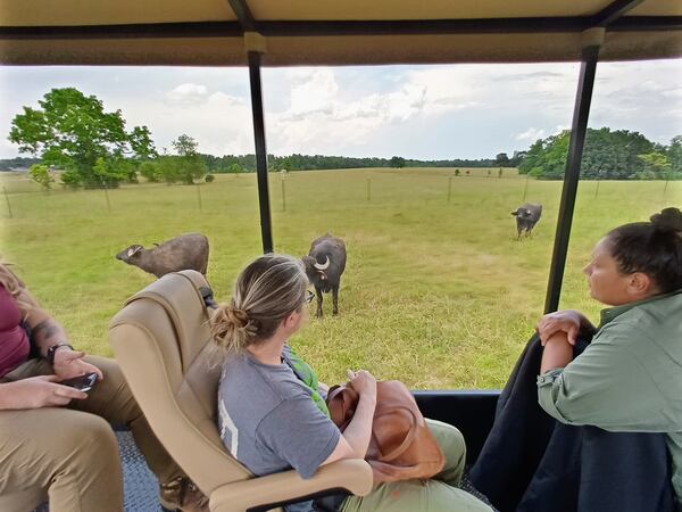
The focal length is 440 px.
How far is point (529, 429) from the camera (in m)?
1.511
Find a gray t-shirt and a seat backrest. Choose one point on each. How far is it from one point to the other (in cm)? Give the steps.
Gray t-shirt: pixel (272, 418), depth: about 112.3 cm
Seat backrest: pixel (177, 374), depth: about 120.1 cm
Gap across the image: about 28.4 cm
Depth gap = 120.1 - 112.3 = 7.8 cm
Distance = sqrt(gap across the image^2 + depth gap^2) = sqrt(28.4^2 + 7.8^2) = 29.5 cm
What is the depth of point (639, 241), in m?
1.219
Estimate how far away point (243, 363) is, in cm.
119.0
